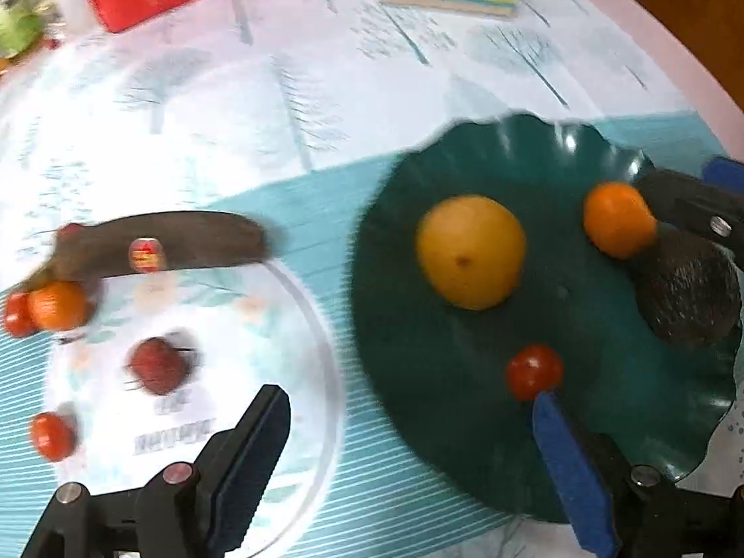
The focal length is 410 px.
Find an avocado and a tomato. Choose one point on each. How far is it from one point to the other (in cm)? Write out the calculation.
Avocado: at (687, 294), depth ≈ 17.7 cm
Tomato: at (536, 369), depth ≈ 18.0 cm
Gap in the image plane ≈ 9.3 cm
Depth gap = 18.0 - 17.7 = 0.3 cm
Distance = √(gap in the image plane² + depth gap²) = √(9.3² + 0.3²) = 9.3 cm
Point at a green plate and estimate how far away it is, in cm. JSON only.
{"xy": [433, 360], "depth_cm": 19.7}
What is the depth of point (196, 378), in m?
0.196
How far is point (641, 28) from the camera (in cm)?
37.1
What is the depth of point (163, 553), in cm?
5.0
